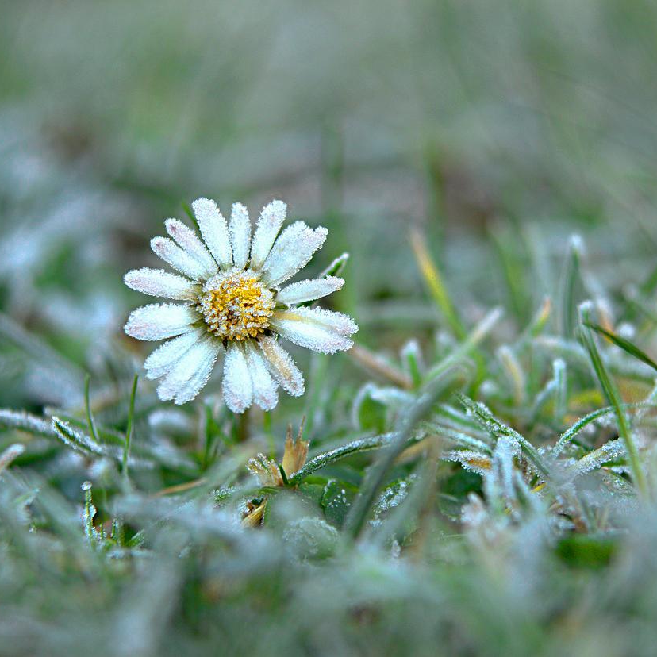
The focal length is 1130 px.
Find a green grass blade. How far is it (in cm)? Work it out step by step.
Location: (612, 399)
Edge pixels: (580, 308), (645, 494)
Size in pixels = √((645 - 580)² + (494 - 308)²) = 197 px
Real size ≈ 1.9 cm
Depth = focal length · real size / size in pixels = 1130 · 1.9 / 197 = 10.9 cm
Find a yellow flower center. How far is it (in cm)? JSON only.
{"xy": [236, 305], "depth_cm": 11.2}
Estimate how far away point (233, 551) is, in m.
0.099
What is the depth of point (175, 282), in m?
0.113
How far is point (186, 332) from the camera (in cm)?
11.3
